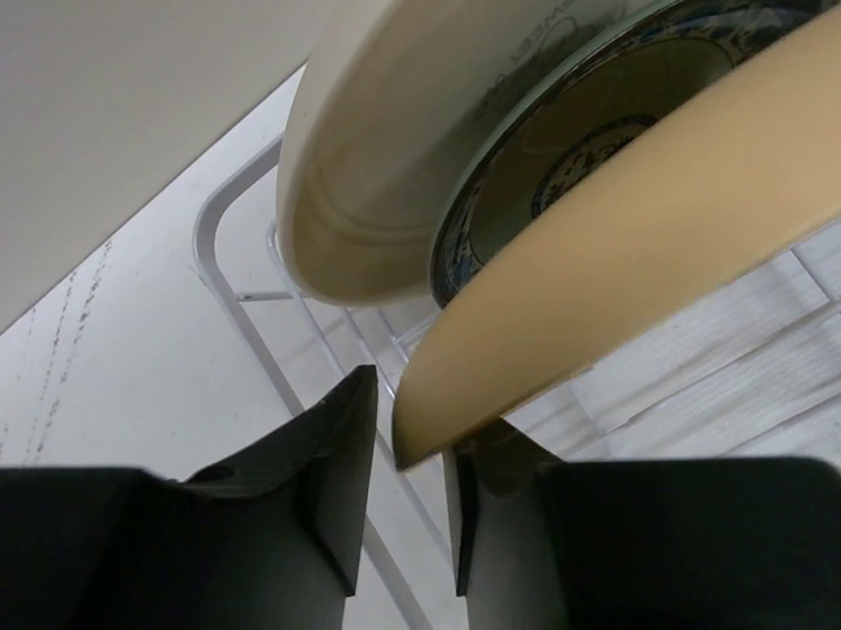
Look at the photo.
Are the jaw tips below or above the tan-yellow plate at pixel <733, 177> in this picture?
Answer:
Below
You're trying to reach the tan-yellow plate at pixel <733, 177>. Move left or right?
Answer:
Right
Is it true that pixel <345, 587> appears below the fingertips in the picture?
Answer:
Yes
